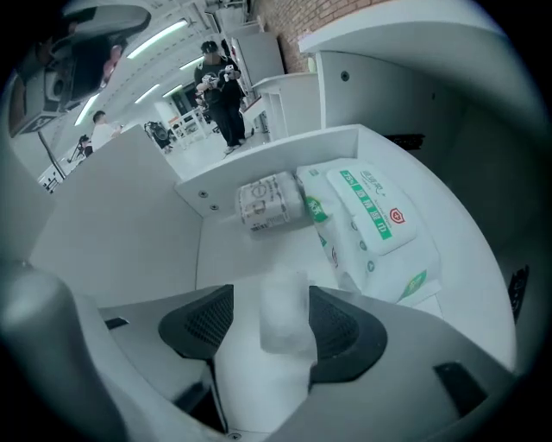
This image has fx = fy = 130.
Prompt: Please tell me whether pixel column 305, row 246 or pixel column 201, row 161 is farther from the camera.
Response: Pixel column 201, row 161.

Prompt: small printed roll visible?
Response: Yes.

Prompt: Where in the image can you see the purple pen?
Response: Not in the image.

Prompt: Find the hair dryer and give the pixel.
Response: Can't see any hair dryer.

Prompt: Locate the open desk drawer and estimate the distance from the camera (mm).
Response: column 258, row 168, 174 millimetres

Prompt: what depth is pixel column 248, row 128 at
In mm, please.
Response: 2126 millimetres.

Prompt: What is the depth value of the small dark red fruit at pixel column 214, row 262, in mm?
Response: Not in this picture.

